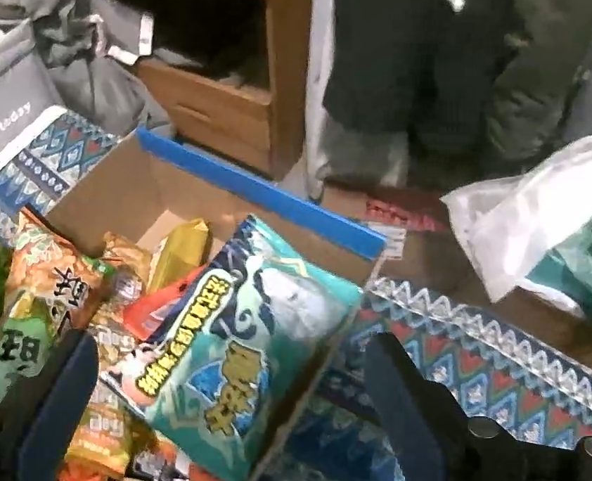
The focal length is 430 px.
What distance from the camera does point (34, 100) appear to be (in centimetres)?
49.3

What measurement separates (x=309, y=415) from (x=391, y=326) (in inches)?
3.97

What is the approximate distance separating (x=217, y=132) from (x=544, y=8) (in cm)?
69.5

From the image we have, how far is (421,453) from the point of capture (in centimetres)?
8.1

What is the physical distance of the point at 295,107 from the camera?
81.0cm

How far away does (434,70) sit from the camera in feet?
1.553

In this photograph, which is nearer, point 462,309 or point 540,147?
point 462,309

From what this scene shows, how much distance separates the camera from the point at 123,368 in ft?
0.713

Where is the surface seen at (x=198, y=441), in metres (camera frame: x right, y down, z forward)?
(-0.050, 0.111, 0.217)

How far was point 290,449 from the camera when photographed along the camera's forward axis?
1.013 feet

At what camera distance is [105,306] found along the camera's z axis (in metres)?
0.267

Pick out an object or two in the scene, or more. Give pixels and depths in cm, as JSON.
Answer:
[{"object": "teal bag", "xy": [255, 342], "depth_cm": 24.8}]

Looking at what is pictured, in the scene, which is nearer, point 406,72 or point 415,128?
point 406,72

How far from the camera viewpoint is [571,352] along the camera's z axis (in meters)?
0.457

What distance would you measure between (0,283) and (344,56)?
1.449ft

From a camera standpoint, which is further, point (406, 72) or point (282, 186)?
point (282, 186)

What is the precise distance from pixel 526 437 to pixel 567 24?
361mm

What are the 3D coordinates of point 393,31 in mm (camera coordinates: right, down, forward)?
(117, -232, 442)
